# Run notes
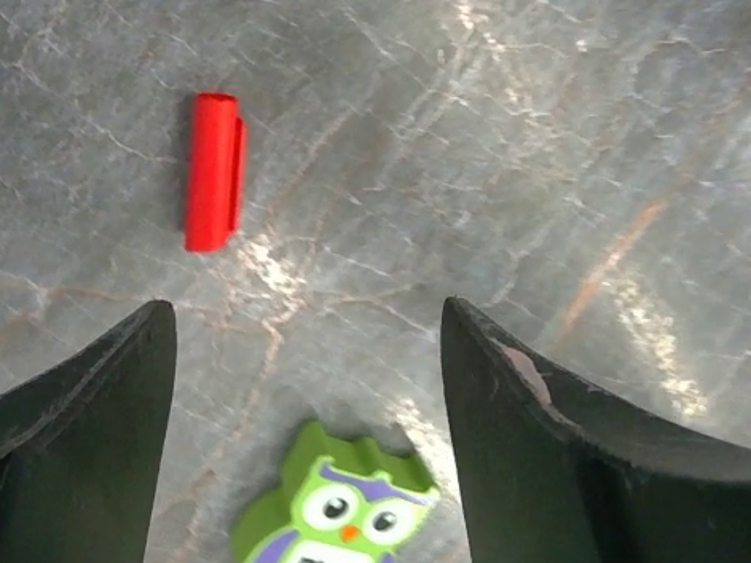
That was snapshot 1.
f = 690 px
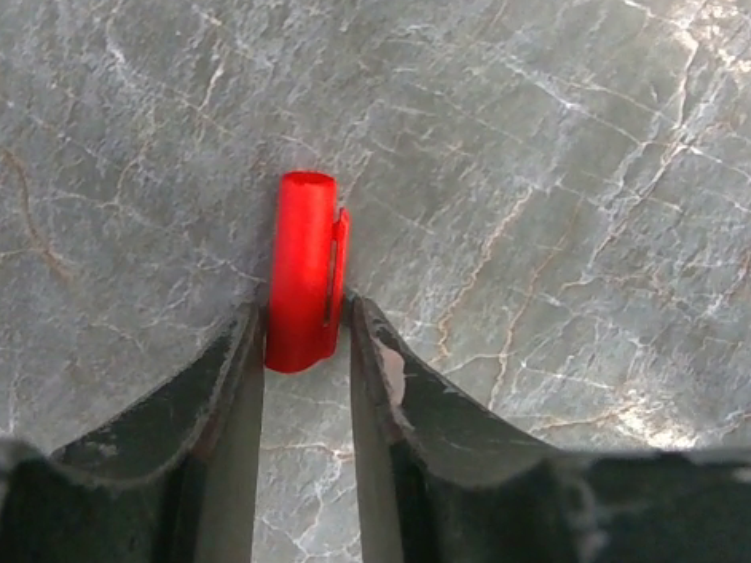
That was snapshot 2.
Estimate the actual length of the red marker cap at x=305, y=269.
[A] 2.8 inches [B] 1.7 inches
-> B
